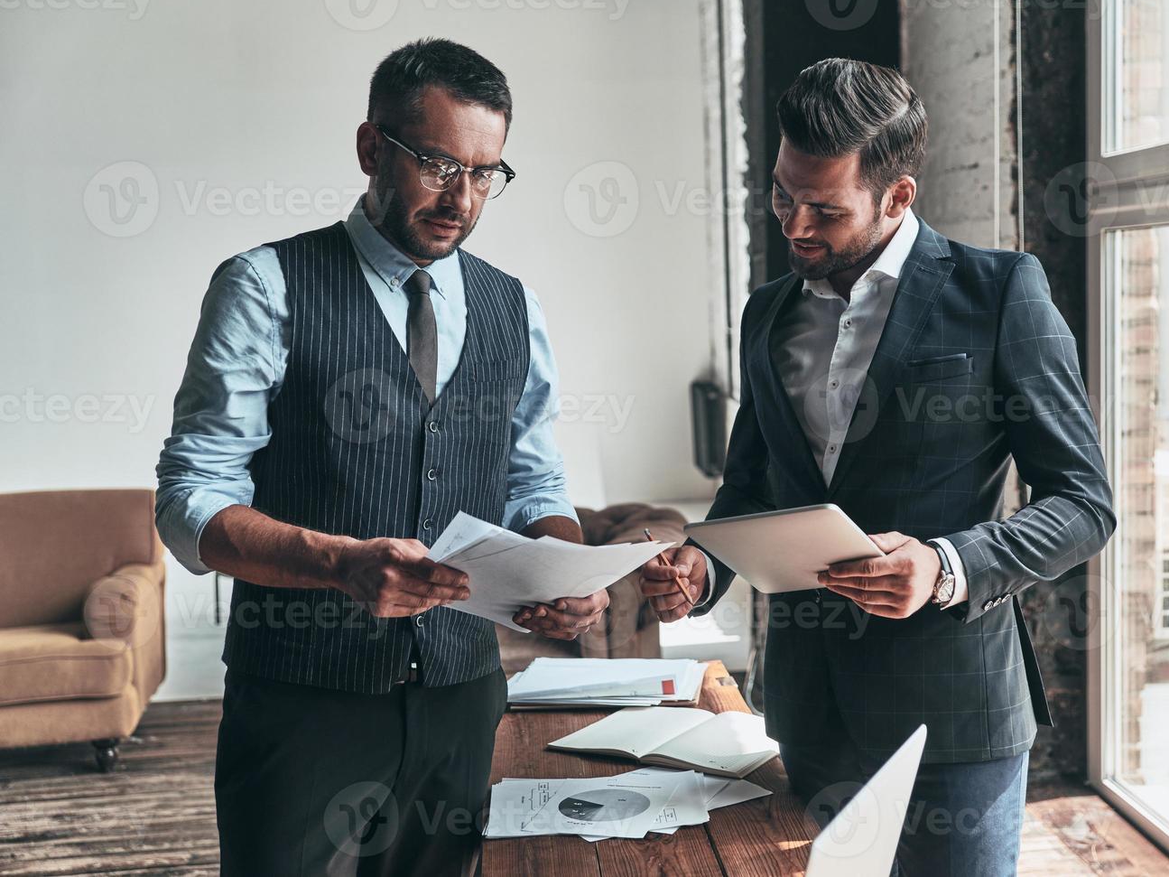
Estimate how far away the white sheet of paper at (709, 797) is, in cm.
154.5
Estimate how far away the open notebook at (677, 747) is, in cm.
171.5
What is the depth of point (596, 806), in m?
1.501
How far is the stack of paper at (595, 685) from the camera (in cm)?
198.5
